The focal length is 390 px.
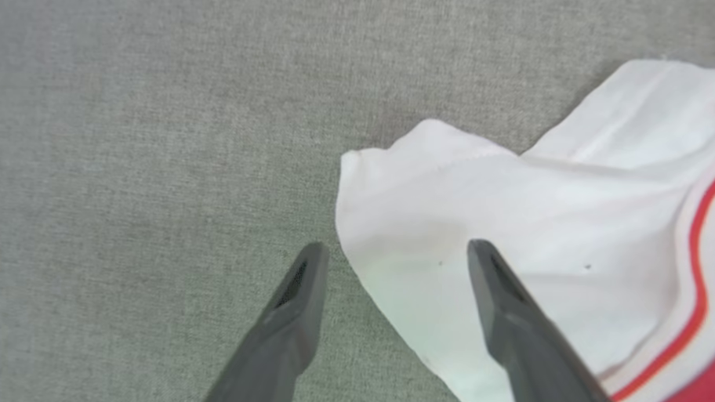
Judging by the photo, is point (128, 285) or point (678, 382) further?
point (128, 285)

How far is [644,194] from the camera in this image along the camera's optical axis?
0.128 m

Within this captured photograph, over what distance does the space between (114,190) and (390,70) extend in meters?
0.126

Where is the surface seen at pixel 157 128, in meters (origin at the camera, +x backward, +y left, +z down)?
(-0.170, 0.084, -0.031)

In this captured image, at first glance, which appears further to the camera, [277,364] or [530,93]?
[530,93]

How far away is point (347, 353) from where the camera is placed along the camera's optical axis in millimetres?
154

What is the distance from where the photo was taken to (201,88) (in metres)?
0.169

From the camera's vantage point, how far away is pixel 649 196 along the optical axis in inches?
5.04

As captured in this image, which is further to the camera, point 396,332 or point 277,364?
point 396,332

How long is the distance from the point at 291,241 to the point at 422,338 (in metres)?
0.065

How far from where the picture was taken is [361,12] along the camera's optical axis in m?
0.161

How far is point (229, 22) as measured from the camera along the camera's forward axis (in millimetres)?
168

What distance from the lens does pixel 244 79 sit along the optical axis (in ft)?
0.548

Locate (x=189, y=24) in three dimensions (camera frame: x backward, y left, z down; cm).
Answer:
(-17.0, 7.2, -7.6)

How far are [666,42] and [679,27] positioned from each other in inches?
0.39

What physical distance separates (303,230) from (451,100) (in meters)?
0.080

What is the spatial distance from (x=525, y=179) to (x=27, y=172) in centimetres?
20.7

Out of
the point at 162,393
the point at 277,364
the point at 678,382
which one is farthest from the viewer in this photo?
the point at 162,393

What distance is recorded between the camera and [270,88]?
166 mm

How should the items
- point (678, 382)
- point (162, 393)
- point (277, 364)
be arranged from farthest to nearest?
point (162, 393) > point (678, 382) > point (277, 364)

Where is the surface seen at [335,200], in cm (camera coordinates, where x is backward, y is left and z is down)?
(-16.0, 0.9, 0.0)

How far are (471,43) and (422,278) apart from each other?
3.83 inches

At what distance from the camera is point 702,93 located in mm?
128
